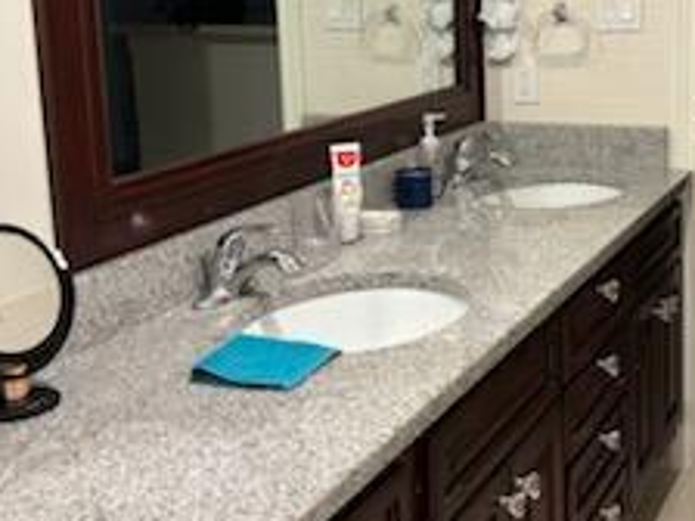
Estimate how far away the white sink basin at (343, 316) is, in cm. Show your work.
Edges: (247, 334), (466, 306)
True size ≈ 38.2 cm
Size in pixels = √((466 − 247)² + (334 − 306)²) = 221 px
Focal length ≈ 1080 px
Distance from the camera = focal length × true size ÷ size in pixels = 1080 × 38.2 ÷ 221 = 186.7 cm
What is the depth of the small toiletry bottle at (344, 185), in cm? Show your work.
Edges: (345, 142), (348, 243)
True size ≈ 20.0 cm
Size in pixels = √((348 − 345)² + (243 − 142)²) = 101 px
Distance from the camera = focal length × true size ÷ size in pixels = 1080 × 20.0 ÷ 101 = 213.9 cm
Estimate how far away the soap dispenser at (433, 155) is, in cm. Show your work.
Edges: (438, 111), (434, 200)
True size ≈ 20.9 cm
Size in pixels = √((438 − 434)² + (200 − 111)²) = 89 px
Distance from the camera = focal length × true size ÷ size in pixels = 1080 × 20.9 ÷ 89 = 253.6 cm
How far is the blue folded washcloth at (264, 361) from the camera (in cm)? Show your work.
Edges: (190, 376), (338, 352)
True size ≈ 20.2 cm
Size in pixels = √((338 − 190)² + (376 − 352)²) = 150 px
Distance from the camera = focal length × true size ÷ size in pixels = 1080 × 20.2 ÷ 150 = 145.4 cm
